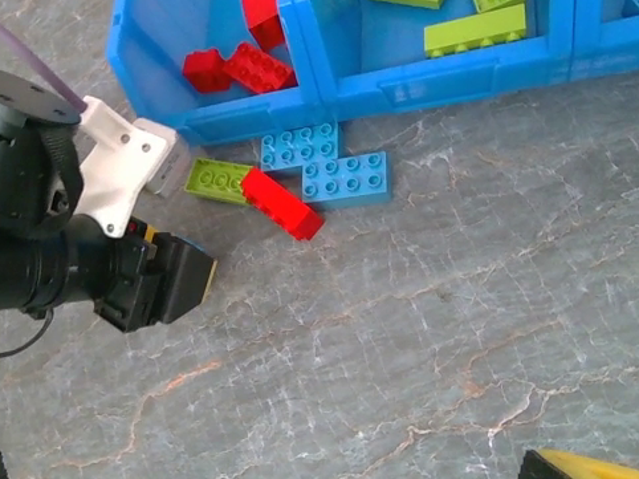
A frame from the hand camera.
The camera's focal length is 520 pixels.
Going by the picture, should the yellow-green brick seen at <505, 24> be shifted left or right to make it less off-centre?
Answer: left
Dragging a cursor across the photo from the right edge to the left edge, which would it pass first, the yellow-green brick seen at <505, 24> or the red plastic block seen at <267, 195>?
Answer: the yellow-green brick
